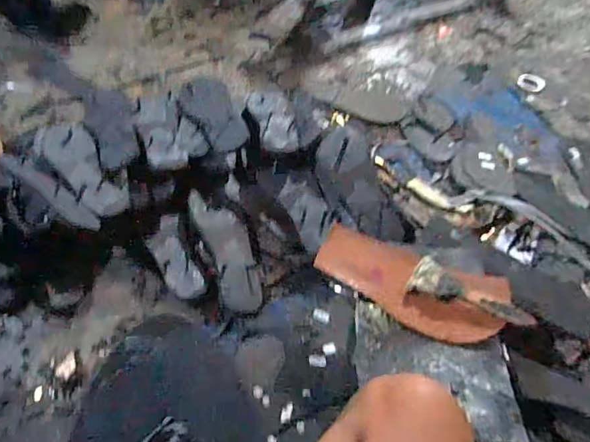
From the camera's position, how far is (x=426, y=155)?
1.010 metres

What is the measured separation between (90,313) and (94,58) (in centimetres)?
68.2

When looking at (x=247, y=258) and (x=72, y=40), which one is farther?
(x=72, y=40)

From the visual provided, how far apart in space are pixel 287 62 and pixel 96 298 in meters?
0.753

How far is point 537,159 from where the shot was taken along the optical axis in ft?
3.421

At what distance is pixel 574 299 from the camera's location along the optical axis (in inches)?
32.83

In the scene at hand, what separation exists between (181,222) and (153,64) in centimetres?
51.3

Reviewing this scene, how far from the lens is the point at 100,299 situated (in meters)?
0.707

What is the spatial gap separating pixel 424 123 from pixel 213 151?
0.491 meters

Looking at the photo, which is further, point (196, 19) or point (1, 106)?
point (196, 19)

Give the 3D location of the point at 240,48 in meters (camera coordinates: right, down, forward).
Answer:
(-0.145, -0.449, 1.172)

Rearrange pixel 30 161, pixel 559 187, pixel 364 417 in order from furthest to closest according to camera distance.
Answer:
pixel 559 187, pixel 30 161, pixel 364 417

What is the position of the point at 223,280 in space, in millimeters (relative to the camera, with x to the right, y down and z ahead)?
(-119, 95, 748)

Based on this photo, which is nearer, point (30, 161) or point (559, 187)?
point (30, 161)

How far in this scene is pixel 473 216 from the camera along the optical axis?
0.915 metres

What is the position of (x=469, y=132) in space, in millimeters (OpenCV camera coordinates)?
(360, -192, 1064)

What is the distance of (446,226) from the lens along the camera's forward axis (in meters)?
0.796

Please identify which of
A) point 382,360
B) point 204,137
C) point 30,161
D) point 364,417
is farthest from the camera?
point 204,137

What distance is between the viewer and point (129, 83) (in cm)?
101.0

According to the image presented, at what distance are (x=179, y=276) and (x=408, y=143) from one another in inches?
22.25

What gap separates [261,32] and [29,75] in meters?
0.610

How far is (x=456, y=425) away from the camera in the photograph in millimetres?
508

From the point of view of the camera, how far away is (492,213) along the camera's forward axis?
3.019ft
